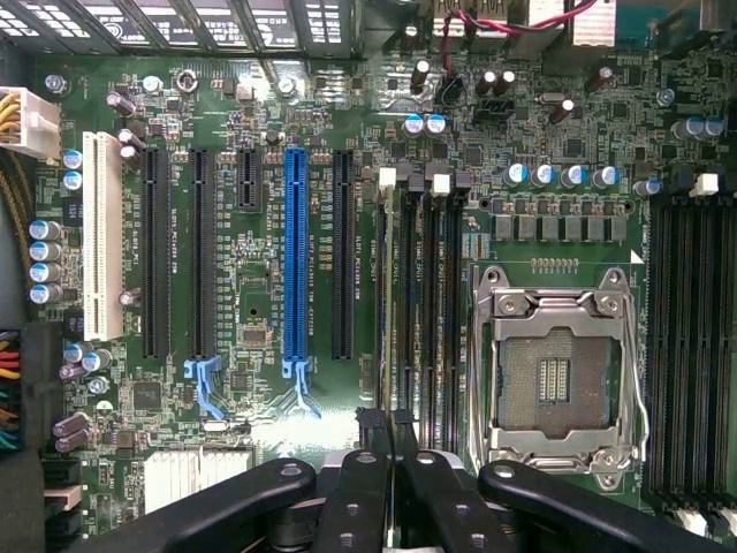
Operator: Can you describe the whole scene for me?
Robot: A green motherboard fills the view, with black, blue and white expansion slots on the left and a metal-framed CPU socket on the right. Black gripper arms come in from the bottom edge and meet around a thin board near the memory slots. Bundles of coloured wires are visible along the left edge.
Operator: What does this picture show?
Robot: A black gripper reaches over a green computer motherboard, holding a thin upright board among the memory slots.
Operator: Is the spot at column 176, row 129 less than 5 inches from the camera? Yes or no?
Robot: No.
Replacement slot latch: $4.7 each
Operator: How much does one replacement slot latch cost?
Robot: $4.7
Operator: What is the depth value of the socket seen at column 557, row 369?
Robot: 8.0 inches.
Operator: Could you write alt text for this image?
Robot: Top-down view of a robotic gripper working over a green computer motherboard.
